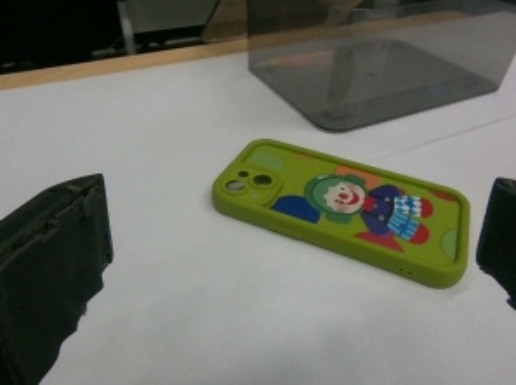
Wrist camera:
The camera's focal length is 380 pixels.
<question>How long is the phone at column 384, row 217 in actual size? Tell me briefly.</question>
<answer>Roughly 5.9 inches at its longest.</answer>
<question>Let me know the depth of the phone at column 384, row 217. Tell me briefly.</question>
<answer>Roughly 8.7 inches from the viewpoint.</answer>
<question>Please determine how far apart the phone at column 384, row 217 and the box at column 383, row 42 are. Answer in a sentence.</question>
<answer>They're about 5.4 inches apart.</answer>
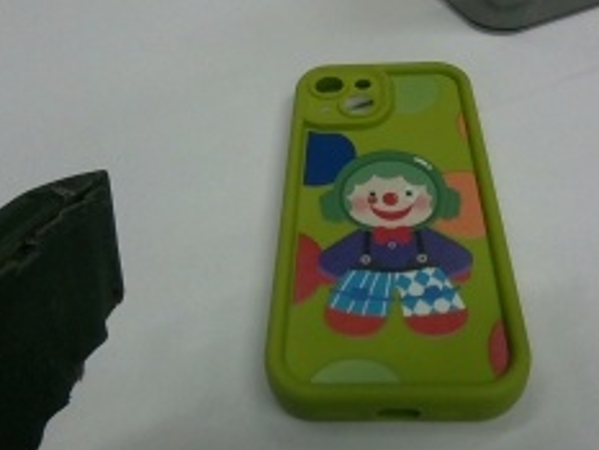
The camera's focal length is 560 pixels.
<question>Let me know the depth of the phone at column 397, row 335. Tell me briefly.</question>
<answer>Roughly 6.4 inches from the viewpoint.</answer>
